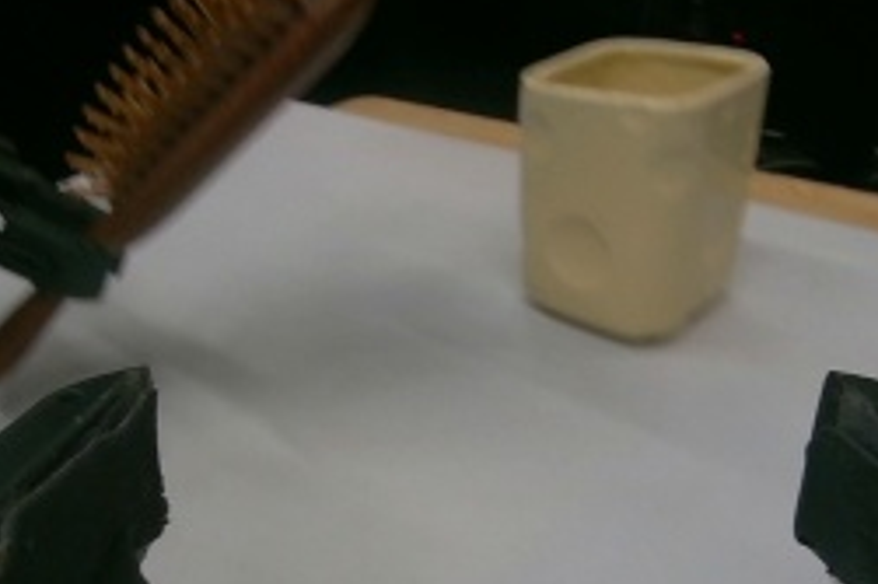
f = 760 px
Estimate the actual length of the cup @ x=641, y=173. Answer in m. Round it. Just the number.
0.14
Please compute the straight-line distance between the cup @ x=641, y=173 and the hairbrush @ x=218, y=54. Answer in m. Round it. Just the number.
0.16
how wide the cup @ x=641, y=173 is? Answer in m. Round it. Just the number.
0.09
